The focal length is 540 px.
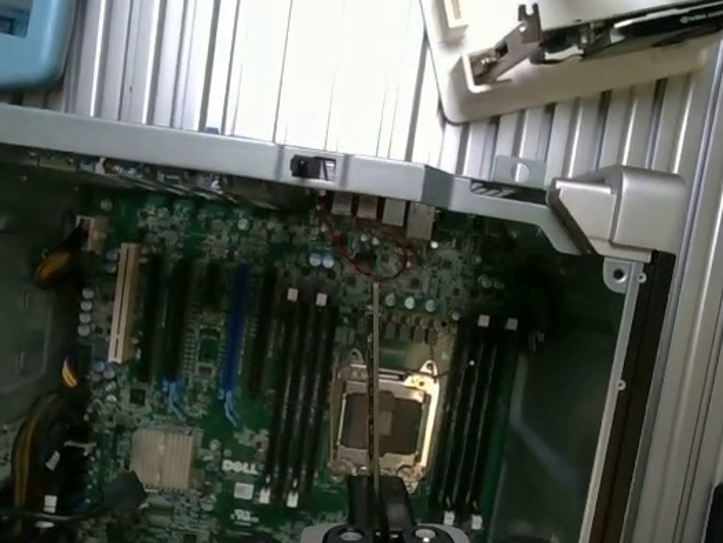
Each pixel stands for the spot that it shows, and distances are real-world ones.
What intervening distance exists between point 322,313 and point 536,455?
172 mm

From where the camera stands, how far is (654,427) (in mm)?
435

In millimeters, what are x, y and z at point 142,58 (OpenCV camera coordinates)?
(-163, -158, 398)

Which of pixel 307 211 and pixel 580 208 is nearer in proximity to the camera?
pixel 580 208

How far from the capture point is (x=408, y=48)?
41.2 centimetres

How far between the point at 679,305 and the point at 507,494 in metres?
0.201

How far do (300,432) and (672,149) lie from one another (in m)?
0.355

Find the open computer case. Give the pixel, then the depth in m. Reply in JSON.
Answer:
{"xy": [172, 141], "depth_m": 0.238}

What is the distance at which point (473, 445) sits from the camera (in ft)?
1.325

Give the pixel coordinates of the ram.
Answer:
(373, 379)

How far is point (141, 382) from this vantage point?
0.390 m

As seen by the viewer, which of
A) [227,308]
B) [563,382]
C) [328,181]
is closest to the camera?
[328,181]

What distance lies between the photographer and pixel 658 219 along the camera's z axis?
0.250m

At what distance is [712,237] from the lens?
16.92 inches

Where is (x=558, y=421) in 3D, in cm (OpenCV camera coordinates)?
(11.9, 9.1, 32.9)

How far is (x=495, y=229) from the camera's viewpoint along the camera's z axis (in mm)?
371

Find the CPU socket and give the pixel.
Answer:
[382,418]

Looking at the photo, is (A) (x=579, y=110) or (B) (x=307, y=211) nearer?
(B) (x=307, y=211)

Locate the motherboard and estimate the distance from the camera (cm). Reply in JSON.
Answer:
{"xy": [243, 407], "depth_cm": 39.7}

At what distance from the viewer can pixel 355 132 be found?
412mm

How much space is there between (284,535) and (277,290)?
187 mm
